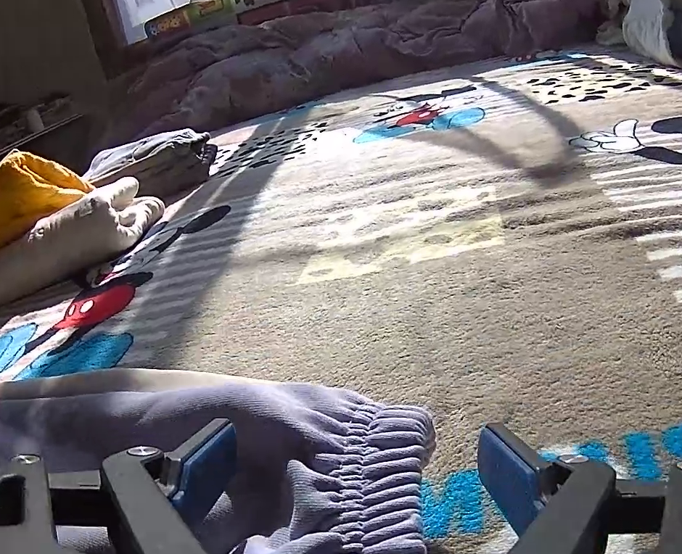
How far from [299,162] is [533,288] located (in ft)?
1.60

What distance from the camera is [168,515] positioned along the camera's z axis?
0.234 ft

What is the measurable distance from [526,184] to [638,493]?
36.7cm

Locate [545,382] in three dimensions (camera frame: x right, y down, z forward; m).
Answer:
(0.085, 0.043, 0.209)

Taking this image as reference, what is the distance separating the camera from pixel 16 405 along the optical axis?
0.905 feet

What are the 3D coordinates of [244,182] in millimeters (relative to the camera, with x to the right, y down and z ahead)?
(-122, -120, 669)

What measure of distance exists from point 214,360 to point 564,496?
253 millimetres

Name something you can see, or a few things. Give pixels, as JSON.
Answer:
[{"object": "elastic waistband", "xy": [371, 494]}]

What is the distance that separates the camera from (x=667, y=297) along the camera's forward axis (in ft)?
0.75

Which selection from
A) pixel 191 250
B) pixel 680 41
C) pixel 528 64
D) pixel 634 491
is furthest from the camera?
pixel 528 64

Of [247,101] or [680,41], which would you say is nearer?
[680,41]

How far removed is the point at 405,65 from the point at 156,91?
798mm

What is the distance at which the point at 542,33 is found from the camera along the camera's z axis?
1.17m

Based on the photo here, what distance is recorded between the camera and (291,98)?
138.9cm

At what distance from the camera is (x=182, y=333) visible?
0.34m

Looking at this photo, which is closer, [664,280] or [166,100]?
[664,280]

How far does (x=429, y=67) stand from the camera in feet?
4.29

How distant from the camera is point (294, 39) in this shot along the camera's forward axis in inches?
59.98
